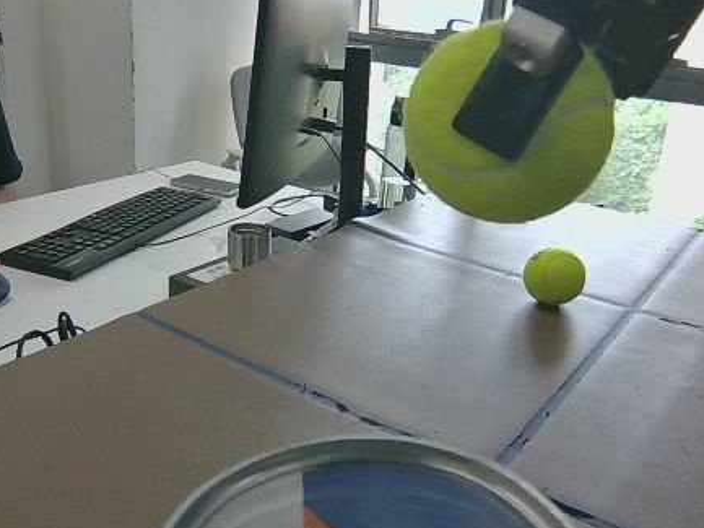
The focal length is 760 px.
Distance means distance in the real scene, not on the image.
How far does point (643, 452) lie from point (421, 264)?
1.362 ft

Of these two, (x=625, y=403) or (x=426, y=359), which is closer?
(x=625, y=403)

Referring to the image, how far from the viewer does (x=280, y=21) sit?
97.7 cm

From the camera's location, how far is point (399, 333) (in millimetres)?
789

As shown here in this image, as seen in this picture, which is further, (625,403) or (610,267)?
(610,267)

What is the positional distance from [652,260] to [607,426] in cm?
47.7

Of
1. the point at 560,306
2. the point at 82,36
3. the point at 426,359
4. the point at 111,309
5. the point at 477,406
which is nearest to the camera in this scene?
the point at 477,406

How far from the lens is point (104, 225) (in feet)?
4.126

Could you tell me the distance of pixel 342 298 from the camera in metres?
0.861

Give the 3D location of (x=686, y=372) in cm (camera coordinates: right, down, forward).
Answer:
(32.6, 10.6, 76.1)

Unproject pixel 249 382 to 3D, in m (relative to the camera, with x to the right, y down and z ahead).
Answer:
(-0.091, 0.106, 0.671)

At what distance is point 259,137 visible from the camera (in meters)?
1.002

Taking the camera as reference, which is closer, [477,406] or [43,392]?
[43,392]

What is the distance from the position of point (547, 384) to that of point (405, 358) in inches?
5.22

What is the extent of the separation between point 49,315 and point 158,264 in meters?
0.224

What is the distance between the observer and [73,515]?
0.491 metres

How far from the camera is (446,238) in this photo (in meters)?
1.087

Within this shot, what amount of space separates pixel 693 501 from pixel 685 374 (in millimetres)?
212

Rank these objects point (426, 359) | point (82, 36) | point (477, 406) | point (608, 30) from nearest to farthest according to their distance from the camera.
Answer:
point (608, 30) < point (477, 406) < point (426, 359) < point (82, 36)

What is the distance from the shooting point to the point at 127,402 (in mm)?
622

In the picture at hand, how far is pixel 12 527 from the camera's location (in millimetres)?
476

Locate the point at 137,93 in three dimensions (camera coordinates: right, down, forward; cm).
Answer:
(-66.4, -52.9, 230.1)

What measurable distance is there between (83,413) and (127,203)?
32.68 inches
